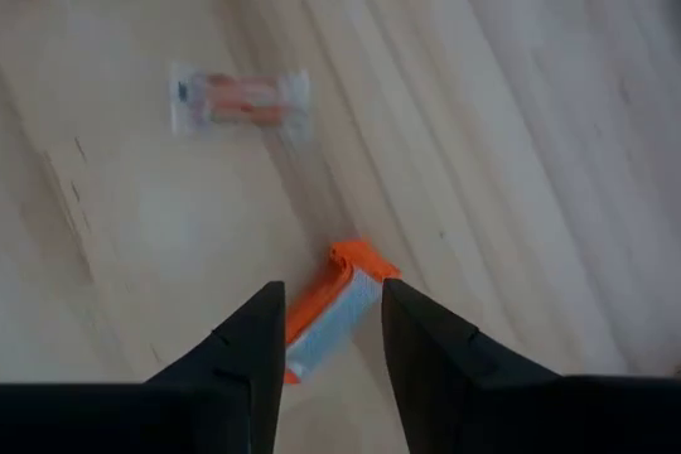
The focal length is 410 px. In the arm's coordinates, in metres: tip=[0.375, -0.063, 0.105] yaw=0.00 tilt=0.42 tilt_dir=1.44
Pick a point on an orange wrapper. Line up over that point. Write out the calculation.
Orange wrapper: pixel (334, 317)
Spot straight below the gripper: (292, 275)
Offset right in the image ~ 0.021 m
Offset up in the image ~ -0.021 m
Image right, in the arm's axes = (cos(yaw), sin(yaw)) = (cos(0.00), sin(0.00)) = (1.000, 0.000)
Image up, in the arm's axes = (-sin(yaw), cos(yaw)) = (0.000, 1.000)
Move = offset right * image right + offset up * image up = 0.021 * (1.000, 0.000) + (-0.021) * (0.000, 1.000) = (0.021, -0.021) m
Target = tip + move = (0.375, -0.063) + (0.021, -0.021) = (0.396, -0.084) m
Length of the move = sqrt(0.021**2 + (-0.021)**2) = 0.030 m
Lined up to begin with (within 0.02 m)? 0.030 >= 0.02, so no
